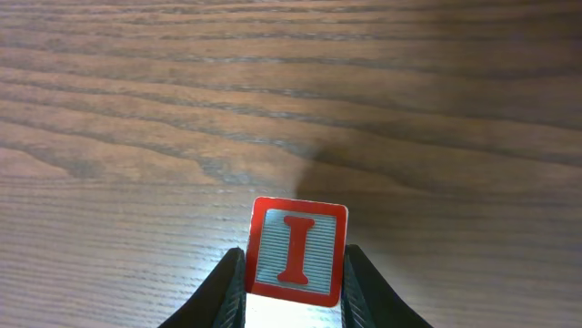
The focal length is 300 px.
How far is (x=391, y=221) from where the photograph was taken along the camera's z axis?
0.432ft

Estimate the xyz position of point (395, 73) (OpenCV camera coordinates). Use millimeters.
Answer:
(49, -41, 135)

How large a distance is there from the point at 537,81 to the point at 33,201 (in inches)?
10.37

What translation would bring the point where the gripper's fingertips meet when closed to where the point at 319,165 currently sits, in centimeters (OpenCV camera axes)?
(1.5, -3.4, 4.4)

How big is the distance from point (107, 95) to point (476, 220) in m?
0.196

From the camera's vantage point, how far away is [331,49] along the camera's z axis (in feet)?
0.464

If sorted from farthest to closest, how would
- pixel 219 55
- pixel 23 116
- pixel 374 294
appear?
1. pixel 23 116
2. pixel 219 55
3. pixel 374 294

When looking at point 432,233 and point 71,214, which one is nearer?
point 432,233

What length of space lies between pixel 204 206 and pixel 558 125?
16.2 centimetres

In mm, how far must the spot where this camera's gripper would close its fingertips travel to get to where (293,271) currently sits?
8

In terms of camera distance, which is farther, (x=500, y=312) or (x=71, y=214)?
(x=71, y=214)

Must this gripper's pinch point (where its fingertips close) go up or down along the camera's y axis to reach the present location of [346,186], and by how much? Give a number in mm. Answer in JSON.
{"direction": "up", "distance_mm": 24}

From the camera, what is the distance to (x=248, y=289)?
0.088m

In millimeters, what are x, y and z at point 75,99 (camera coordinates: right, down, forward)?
(-122, -36, 168)

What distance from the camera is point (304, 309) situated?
13.6cm

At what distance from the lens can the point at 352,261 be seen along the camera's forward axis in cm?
8.1

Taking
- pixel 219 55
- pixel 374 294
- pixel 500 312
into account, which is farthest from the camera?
pixel 219 55

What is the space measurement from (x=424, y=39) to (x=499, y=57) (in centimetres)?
3.3

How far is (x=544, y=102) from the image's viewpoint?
12.3 centimetres

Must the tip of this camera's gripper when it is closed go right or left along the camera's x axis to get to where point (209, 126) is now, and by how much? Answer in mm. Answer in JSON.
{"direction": "left", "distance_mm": 40}

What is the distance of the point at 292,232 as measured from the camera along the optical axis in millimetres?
90

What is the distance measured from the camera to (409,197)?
0.429 ft

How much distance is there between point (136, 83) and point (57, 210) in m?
0.085

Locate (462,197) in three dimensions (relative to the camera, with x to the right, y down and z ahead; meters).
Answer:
(0.075, 0.015, 0.127)

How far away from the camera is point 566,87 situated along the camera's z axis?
0.400ft

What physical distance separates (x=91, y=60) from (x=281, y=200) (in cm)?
15.1
